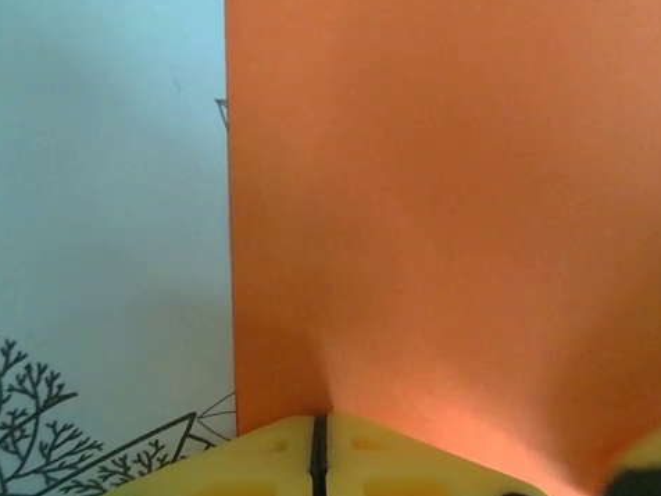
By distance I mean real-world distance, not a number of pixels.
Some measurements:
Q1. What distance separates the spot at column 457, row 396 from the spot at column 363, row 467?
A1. 3.8 centimetres

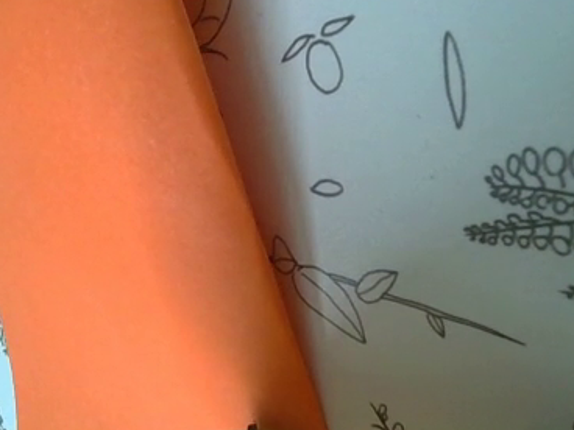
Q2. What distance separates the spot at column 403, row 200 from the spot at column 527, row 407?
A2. 2.4 centimetres

